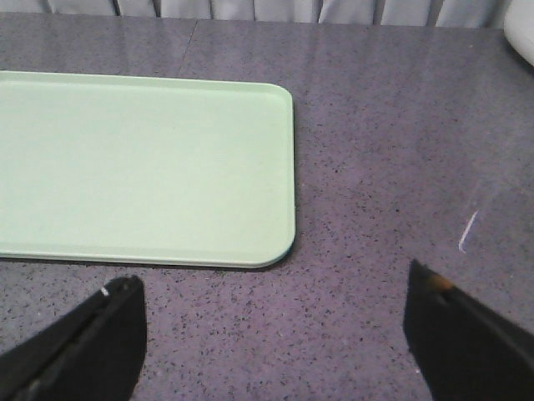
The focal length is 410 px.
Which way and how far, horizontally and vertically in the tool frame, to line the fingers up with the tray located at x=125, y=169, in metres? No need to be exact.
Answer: Left 0.14 m, down 0.05 m.
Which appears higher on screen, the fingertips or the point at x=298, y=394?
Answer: The fingertips.
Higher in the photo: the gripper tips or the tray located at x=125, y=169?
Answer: The tray located at x=125, y=169.
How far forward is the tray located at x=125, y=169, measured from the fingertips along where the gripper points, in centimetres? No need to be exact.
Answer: 27 cm.
